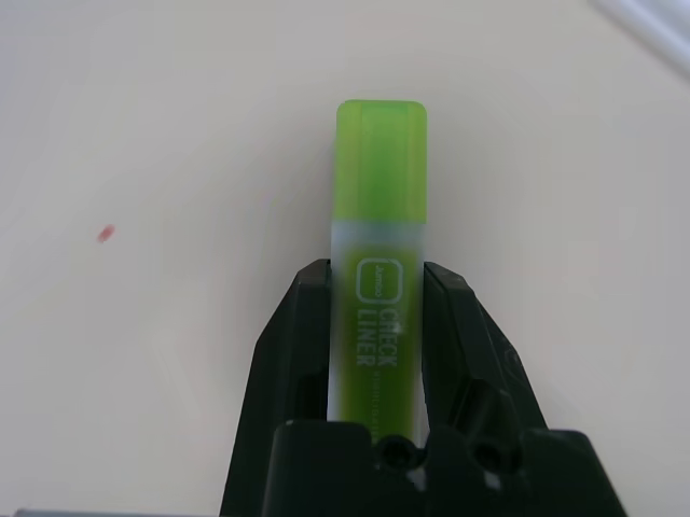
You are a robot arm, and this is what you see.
Find the depth of pixel (37, 243). A rough figure will do. About 16 cm.
Is the highlighter at (378, 194) nearer to the camera than pixel (36, 359), or the other way round? The highlighter at (378, 194).
Next, the distance between pixel (398, 214) and pixel (36, 359). A rough figure will do. About 15 cm.
Identify whichever of pixel (258, 435) and pixel (189, 312) lies farther from the camera. Pixel (189, 312).
Quick one: depth of pixel (398, 214)? A rough figure will do. About 10 cm.
Checking: how far is pixel (90, 138) from my camera right now? A rough figure will do. About 17 cm.
Next, the distance between pixel (37, 243) and the highlighter at (378, 194). A rough figure will do. About 14 cm.
Tell me the distance from the viewpoint to pixel (96, 123). A rough figure will do. About 17 cm.
